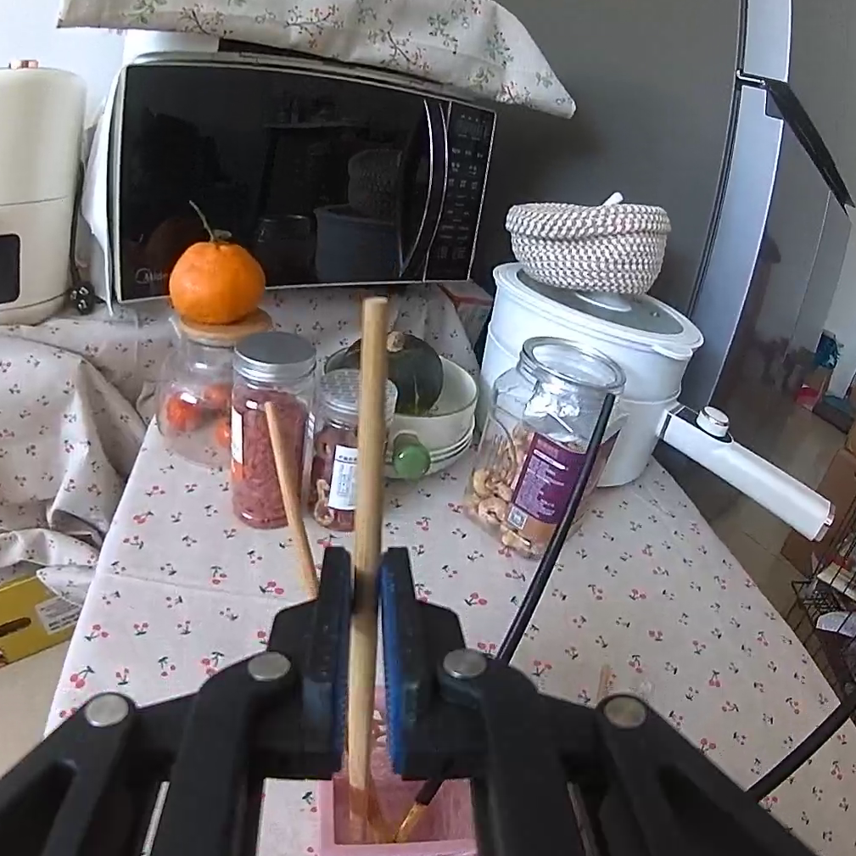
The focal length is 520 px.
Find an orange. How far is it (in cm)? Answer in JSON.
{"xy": [215, 280], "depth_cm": 40.0}
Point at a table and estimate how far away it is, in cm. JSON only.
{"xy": [642, 596], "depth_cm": 38.7}
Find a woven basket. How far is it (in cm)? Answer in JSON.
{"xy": [587, 236], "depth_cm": 43.6}
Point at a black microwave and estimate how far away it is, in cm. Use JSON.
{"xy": [293, 181], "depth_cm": 50.2}
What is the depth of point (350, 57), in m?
0.439
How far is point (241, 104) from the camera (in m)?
0.424
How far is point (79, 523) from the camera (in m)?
0.548
